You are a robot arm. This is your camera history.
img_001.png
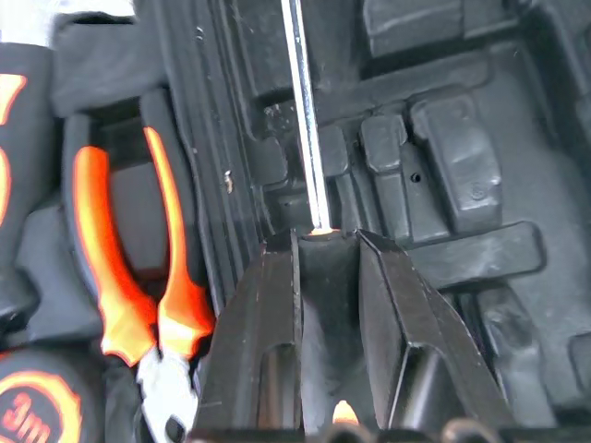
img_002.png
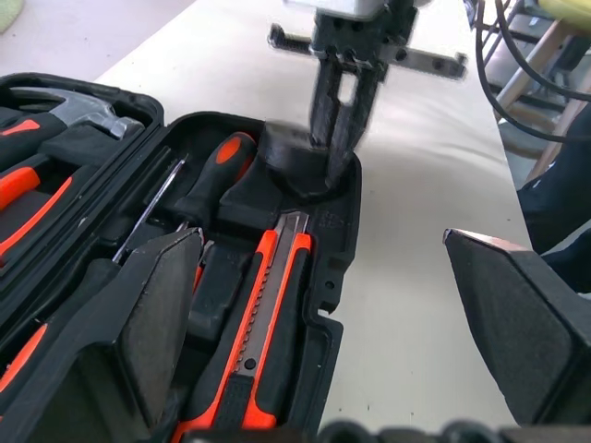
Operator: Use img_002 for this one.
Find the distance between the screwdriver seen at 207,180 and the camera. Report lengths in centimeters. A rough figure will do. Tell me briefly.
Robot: Looks like 23 cm.
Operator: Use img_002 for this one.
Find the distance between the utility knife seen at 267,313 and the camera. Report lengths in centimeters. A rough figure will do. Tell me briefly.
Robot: Estimated at 17 cm.
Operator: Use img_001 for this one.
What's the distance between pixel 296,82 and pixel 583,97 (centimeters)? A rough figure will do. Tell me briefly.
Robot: Around 9 cm, point to point.
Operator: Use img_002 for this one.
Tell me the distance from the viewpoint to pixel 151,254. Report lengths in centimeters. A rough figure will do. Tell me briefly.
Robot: It's 8 cm away.
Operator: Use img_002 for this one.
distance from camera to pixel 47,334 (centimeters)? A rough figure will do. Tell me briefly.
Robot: I'd say 15 cm.
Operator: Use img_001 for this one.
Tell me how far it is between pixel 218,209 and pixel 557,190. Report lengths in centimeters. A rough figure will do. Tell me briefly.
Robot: I get 12 cm.
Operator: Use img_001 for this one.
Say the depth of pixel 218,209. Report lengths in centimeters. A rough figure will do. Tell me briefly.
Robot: About 13 cm from the camera.
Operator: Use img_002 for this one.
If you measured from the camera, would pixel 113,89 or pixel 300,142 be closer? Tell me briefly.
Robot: Pixel 300,142 is nearer.
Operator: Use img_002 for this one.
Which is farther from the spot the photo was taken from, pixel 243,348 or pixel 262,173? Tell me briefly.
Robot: Pixel 262,173 is farther.
